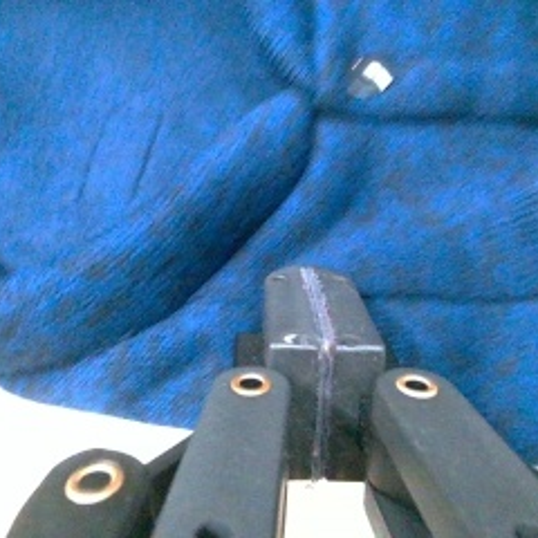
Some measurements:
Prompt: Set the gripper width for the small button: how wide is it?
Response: 1.2 cm

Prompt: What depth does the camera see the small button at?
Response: 14.0 cm

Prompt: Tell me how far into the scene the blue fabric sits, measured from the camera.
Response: 14.7 cm

